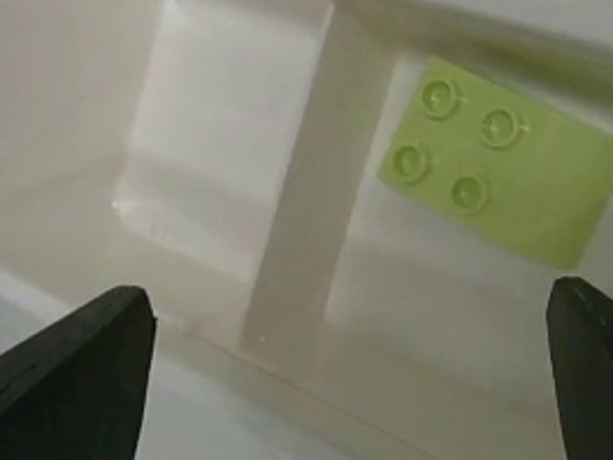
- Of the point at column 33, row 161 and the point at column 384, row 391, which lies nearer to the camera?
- Pretty sure it's the point at column 384, row 391.
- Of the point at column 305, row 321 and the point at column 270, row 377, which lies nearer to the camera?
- Pretty sure it's the point at column 270, row 377.
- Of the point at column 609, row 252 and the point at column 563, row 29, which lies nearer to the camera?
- Pretty sure it's the point at column 563, row 29.
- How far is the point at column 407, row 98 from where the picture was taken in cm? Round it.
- The camera is 23 cm from the point at column 407, row 98.
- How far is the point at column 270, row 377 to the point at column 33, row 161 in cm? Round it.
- They're about 10 cm apart.
